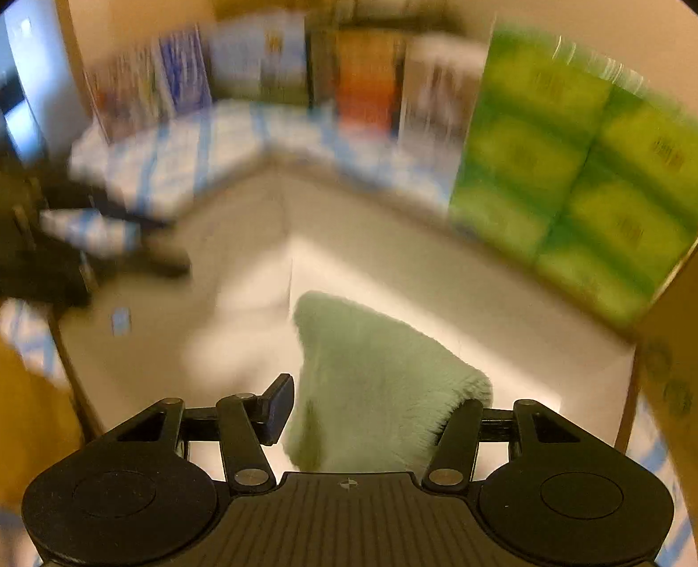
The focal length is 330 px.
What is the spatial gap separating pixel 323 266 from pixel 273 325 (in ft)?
0.272

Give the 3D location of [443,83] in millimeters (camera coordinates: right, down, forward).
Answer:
(117, -251, 348)

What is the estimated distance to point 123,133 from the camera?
1.900 ft

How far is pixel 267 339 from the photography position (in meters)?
0.289

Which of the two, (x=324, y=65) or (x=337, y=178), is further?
(x=324, y=65)

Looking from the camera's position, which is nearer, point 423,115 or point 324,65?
point 423,115

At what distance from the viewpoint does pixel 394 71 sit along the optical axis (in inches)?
17.26

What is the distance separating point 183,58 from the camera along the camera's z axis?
53.0 cm

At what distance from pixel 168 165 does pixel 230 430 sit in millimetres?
564

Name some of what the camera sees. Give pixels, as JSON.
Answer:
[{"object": "fluffy pale-green cloth", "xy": [376, 384]}]

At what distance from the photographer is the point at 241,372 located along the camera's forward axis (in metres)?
0.269

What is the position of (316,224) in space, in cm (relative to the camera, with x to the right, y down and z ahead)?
(-3.1, -5.7, 31.8)

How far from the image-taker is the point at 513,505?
4.7cm

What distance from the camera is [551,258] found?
1.037ft

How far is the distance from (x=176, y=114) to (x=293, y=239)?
1.782ft

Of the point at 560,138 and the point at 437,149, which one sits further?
the point at 437,149

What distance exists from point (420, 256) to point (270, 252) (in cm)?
17.1

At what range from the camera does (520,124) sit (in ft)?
0.902
